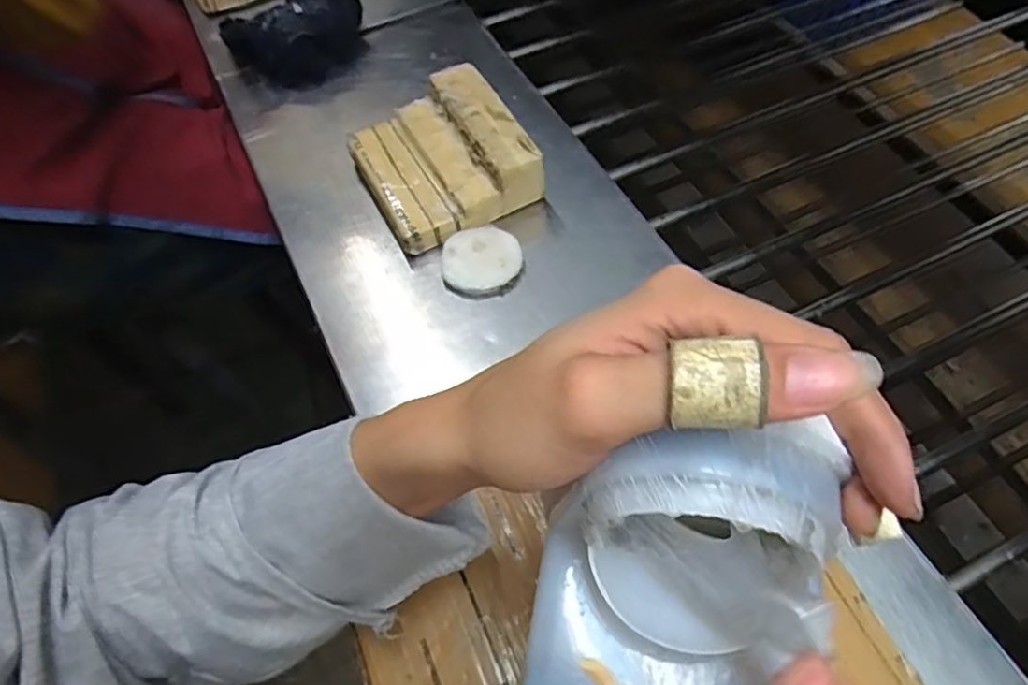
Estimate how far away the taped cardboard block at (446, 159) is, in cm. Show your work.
Edge pixels: (375, 204), (518, 121)
Actual span ≈ 11.9 cm
Span in pixels = √((518 - 375)² + (204 - 121)²) = 165 px
Focal length ≈ 640 px
Depth = focal length × actual span / span in pixels = 640 × 11.9 / 165 = 46.2 cm
